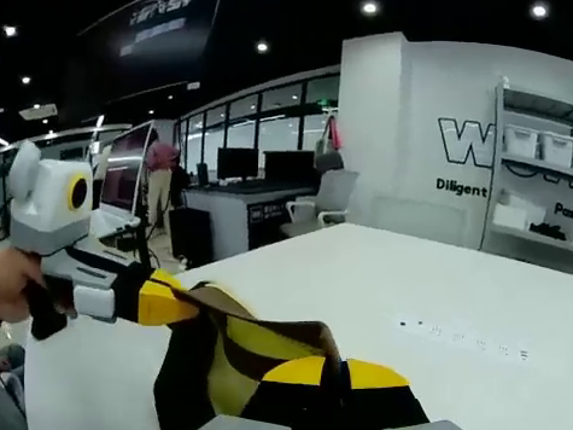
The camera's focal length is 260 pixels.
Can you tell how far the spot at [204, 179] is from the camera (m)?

2.86m

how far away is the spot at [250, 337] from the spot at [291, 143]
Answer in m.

3.88m

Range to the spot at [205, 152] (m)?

5.42m

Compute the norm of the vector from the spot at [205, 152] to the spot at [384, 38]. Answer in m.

4.35m

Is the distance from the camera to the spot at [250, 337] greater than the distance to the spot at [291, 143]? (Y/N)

N

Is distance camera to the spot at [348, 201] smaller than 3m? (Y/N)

Y

